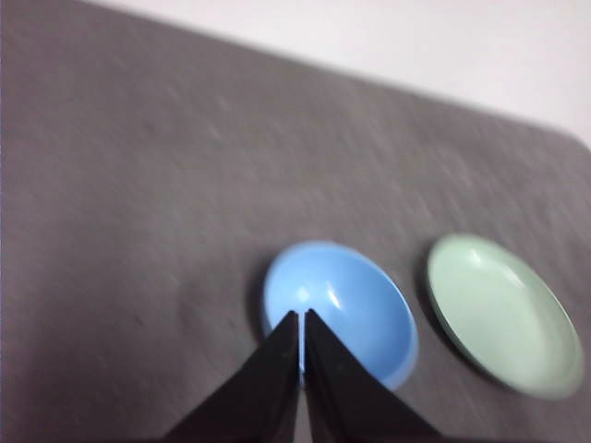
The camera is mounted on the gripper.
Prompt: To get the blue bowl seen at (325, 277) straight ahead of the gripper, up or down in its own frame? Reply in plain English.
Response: Go down.

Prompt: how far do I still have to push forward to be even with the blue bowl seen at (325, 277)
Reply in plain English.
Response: 25.0 cm in the pointing direction.

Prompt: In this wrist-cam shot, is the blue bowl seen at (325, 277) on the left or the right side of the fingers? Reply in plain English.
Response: Easy: right.

